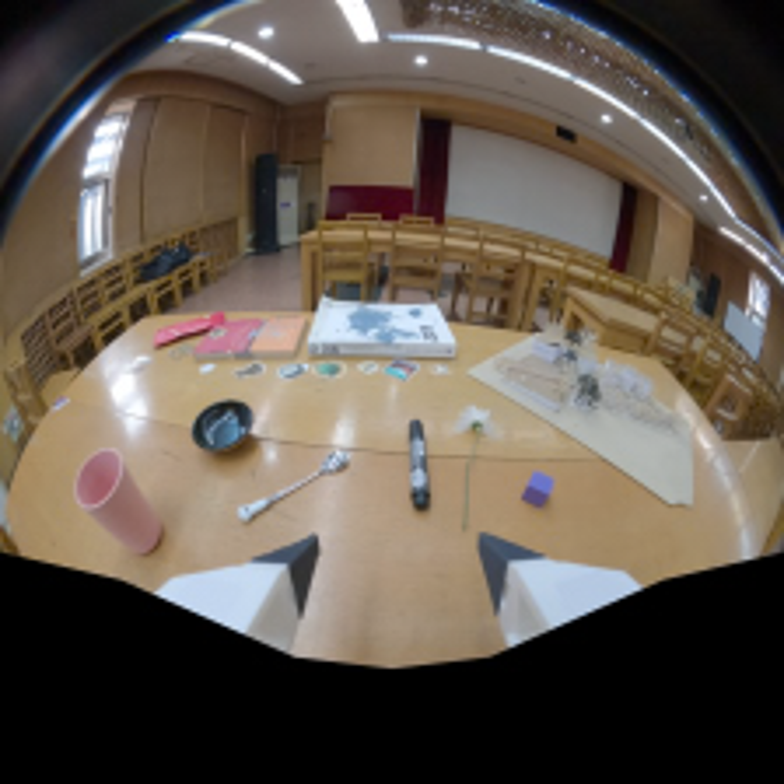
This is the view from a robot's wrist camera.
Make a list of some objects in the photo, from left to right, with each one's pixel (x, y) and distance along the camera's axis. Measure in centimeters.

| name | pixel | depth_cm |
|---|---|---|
| black bowl | [225, 425] | 38.4 |
| red book | [225, 341] | 56.6 |
| orange book | [278, 337] | 59.1 |
| small sticker | [288, 372] | 51.9 |
| small sticker | [327, 369] | 53.4 |
| silver spoon | [334, 460] | 36.1 |
| wooden chair | [341, 257] | 222.2 |
| white box | [341, 327] | 60.3 |
| small sticker | [397, 369] | 55.0 |
| wooden chair | [414, 260] | 233.0 |
| black marker | [418, 460] | 35.3 |
| wooden chair | [491, 278] | 248.0 |
| purple cube | [540, 488] | 31.3 |

